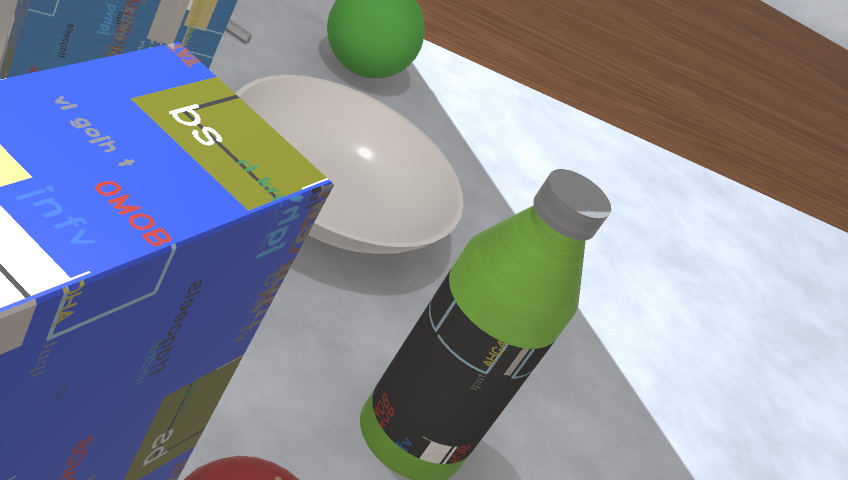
* **nearest pick (the ball seen at (376, 35), the bottle seen at (484, 332)):** bottle
* **camera proximity the bowl seen at (362, 164) vs the surface at (195, 93):** surface at (195, 93)
* **measured depth of the surface at (525, 114) (centimetres):** 89.2
* **front-most of the surface at (0, 353), the surface at (578, 363):** surface at (0, 353)
